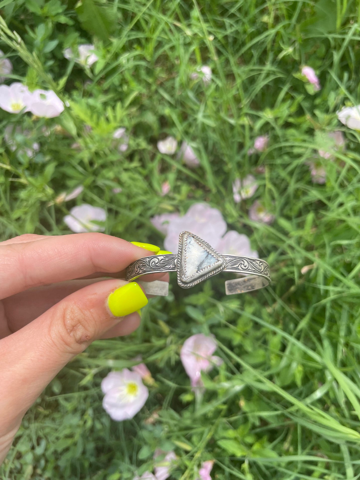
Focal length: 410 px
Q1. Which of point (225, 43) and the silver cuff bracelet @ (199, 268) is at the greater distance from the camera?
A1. point (225, 43)

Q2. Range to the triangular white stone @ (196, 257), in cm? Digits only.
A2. 19.0

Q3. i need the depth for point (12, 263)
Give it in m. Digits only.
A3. 0.199

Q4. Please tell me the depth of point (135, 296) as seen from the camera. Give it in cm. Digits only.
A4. 18.5

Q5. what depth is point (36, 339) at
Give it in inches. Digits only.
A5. 6.8

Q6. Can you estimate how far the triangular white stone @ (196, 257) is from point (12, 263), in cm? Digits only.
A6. 8.9

